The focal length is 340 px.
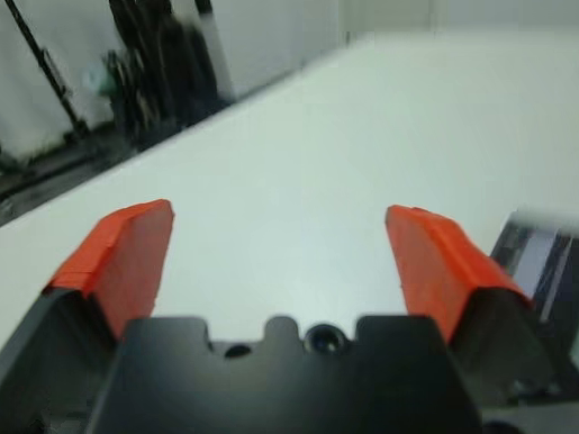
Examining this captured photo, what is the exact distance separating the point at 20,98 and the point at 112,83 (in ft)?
2.888

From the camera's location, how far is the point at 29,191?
7.725 feet

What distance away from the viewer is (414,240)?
0.109 m

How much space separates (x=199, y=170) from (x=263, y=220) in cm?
18.4

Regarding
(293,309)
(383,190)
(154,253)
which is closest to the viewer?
(154,253)

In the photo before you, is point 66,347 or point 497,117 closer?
point 66,347

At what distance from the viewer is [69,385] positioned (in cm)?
7.2

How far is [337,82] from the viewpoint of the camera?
681mm

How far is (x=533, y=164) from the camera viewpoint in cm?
34.1

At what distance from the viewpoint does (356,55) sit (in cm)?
81.1

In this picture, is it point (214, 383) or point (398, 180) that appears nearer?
point (214, 383)

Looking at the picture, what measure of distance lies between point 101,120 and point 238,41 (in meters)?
1.388

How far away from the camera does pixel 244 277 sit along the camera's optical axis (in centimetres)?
29.5

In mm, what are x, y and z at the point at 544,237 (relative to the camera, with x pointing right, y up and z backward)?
(161, -13, -216)

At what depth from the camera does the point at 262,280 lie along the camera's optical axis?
0.287 m

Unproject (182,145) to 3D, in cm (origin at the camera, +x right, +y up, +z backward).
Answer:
(-18.5, 12.3, -59.0)

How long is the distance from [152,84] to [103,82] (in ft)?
1.146

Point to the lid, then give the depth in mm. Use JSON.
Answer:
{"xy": [549, 263], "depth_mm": 201}
